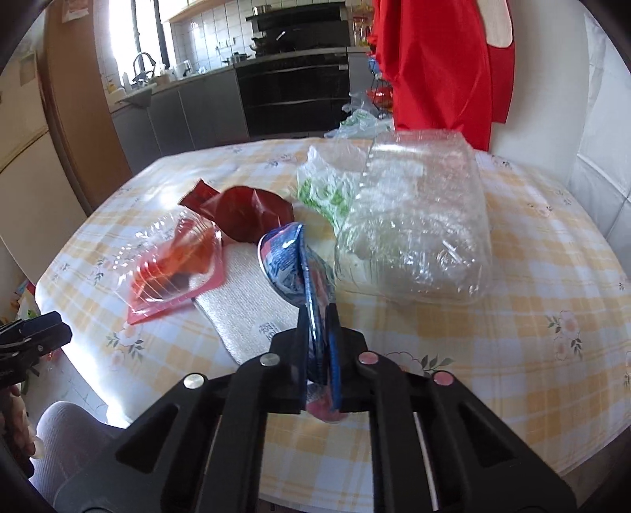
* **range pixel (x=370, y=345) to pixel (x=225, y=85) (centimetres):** 218.4
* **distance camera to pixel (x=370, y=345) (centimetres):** 17.7
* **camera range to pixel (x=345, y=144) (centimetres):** 26.2
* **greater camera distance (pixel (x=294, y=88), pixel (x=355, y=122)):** pixel (x=294, y=88)
